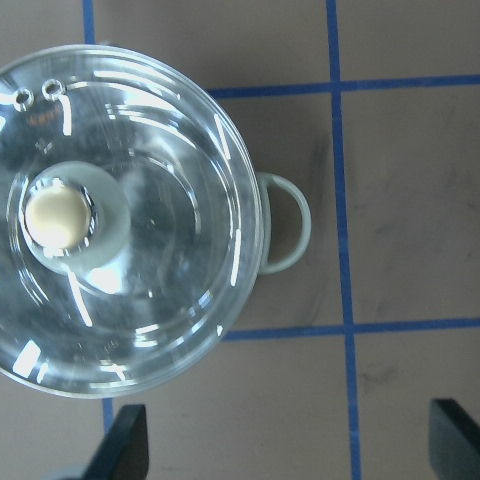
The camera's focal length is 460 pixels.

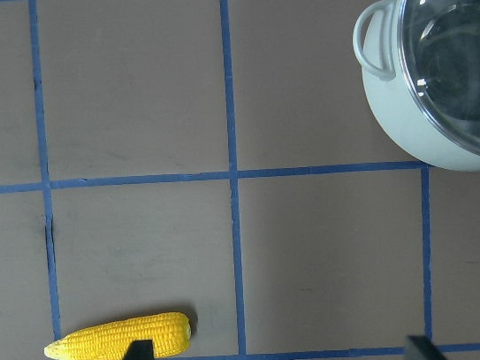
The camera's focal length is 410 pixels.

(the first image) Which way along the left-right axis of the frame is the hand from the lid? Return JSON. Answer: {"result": "right"}
